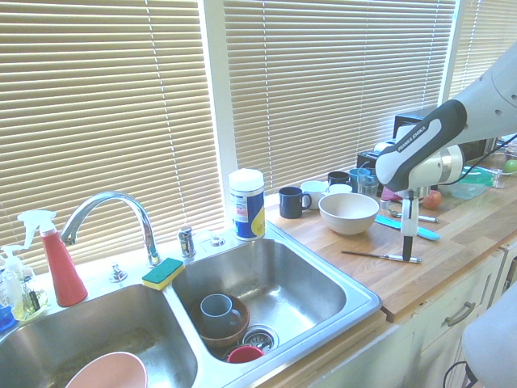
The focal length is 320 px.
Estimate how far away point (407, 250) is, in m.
0.819
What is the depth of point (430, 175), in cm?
65.9
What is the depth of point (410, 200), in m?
0.739
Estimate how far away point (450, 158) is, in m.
0.657
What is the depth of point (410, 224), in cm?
74.8
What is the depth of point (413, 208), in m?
0.743
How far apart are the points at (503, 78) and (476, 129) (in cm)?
8.5
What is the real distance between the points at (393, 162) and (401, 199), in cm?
20.0
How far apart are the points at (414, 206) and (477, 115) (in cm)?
29.9
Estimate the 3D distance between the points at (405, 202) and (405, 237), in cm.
9.5
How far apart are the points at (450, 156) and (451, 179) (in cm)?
5.0
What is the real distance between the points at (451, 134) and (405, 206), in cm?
26.7
